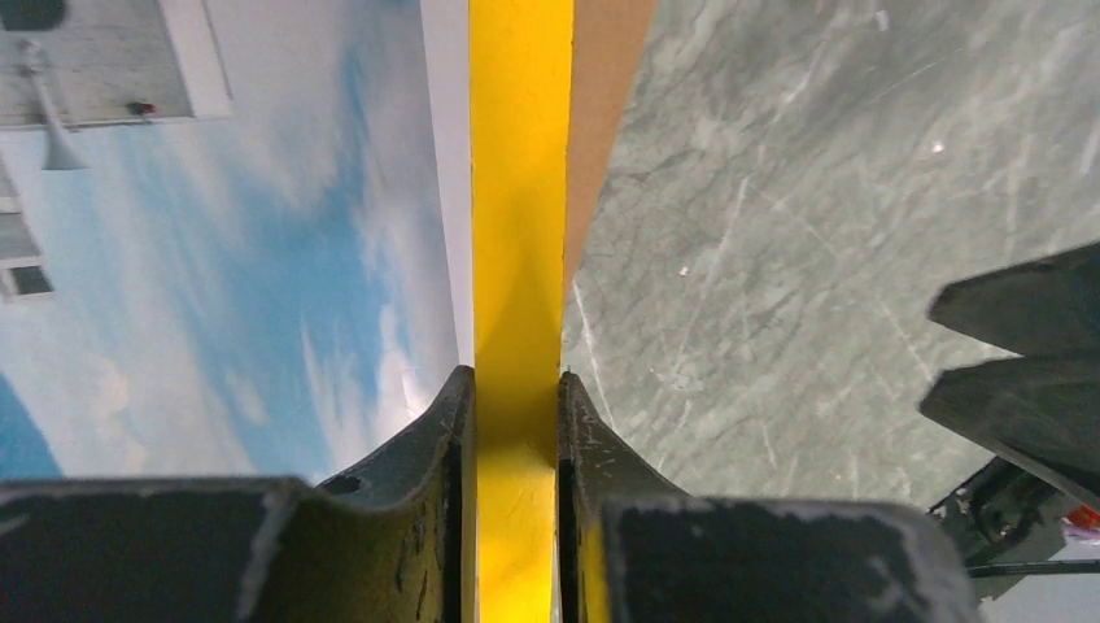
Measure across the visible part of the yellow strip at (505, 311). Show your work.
Real span ≈ 1.8 cm
Opposite edges: (474, 311), (562, 311)
Apparent span = 562 - 474 = 88 px
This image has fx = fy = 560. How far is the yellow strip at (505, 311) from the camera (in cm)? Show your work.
Depth = focal length · real span / apparent span = 560 · 1.8 / 88 = 11.5 cm
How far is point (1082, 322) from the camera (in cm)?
15.9
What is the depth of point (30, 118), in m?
0.165
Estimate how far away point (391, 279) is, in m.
0.210
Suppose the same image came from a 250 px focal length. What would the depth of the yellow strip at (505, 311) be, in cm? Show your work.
Depth = focal length · real span / apparent span = 250 · 1.8 / 88 = 5.1 cm
